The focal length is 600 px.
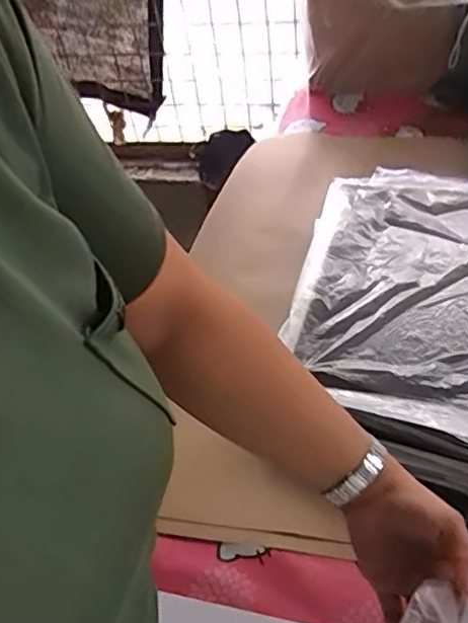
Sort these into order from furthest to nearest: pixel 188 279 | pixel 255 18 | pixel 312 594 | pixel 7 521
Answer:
pixel 255 18 > pixel 312 594 > pixel 188 279 > pixel 7 521

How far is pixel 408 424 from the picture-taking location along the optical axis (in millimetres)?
589

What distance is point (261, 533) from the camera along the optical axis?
58.8 centimetres

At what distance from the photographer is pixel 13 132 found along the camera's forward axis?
0.253 metres

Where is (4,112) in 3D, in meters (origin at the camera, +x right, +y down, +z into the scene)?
(-0.088, -0.074, 0.248)

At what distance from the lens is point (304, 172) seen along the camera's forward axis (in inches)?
40.39

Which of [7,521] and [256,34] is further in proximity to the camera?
[256,34]

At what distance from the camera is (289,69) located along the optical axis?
1.246m

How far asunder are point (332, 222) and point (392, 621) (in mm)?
530

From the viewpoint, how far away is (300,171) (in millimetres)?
1035

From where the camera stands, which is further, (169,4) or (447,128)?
(169,4)

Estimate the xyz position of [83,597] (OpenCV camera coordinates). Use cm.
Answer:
(-5.8, 11.1, 21.8)

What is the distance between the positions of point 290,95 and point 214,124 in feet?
0.618

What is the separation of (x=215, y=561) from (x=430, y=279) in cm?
41.2

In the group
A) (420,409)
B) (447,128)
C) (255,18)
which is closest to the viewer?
(420,409)

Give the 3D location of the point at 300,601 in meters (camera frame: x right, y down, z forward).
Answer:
(0.064, 0.277, 0.531)

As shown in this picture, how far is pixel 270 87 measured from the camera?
1292 mm

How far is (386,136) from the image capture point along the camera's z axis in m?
1.077

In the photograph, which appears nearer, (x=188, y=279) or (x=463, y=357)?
(x=188, y=279)

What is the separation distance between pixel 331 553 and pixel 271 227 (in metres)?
0.556

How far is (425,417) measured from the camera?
58.3cm

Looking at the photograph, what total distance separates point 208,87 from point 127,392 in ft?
3.912

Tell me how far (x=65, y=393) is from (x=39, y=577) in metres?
0.070
